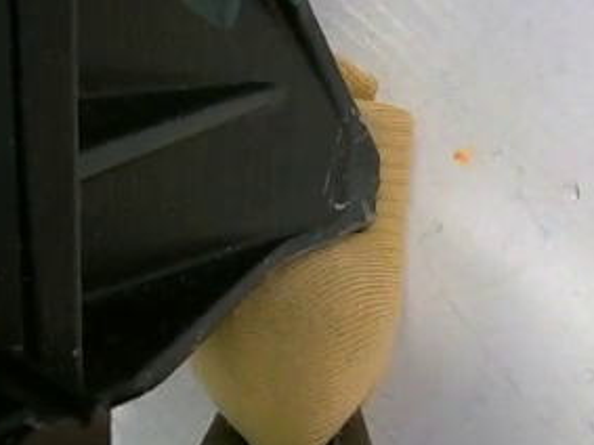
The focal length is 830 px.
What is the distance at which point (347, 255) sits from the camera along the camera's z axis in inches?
5.10

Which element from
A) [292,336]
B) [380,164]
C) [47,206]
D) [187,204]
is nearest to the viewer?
[47,206]

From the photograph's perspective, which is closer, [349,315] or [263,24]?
[263,24]

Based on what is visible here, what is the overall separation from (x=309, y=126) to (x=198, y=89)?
25 millimetres

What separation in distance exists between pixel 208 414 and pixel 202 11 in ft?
0.275

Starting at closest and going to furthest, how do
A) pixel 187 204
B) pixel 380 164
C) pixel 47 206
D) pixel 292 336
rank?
1. pixel 47 206
2. pixel 187 204
3. pixel 292 336
4. pixel 380 164

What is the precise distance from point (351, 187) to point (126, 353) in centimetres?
5.7

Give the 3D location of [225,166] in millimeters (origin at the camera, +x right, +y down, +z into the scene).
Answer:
(-8, -6, 100)

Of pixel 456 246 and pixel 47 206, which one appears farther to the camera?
pixel 456 246

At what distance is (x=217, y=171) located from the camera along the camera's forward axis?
9.9 centimetres

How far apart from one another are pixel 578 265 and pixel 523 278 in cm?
1.1

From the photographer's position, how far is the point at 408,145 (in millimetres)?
152

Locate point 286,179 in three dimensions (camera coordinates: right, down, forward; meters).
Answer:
(-0.001, -0.006, 0.113)

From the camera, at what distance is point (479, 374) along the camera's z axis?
0.497 ft

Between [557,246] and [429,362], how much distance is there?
1.26 inches

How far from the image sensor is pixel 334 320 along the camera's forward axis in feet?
0.402

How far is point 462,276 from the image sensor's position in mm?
153

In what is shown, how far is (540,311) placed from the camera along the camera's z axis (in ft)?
0.499

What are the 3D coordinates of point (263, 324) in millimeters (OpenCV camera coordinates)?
(-5, 15, 118)

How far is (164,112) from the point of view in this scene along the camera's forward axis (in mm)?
86

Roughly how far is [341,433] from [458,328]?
0.042 metres

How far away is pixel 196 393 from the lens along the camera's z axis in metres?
0.152

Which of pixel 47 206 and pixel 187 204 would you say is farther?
pixel 187 204
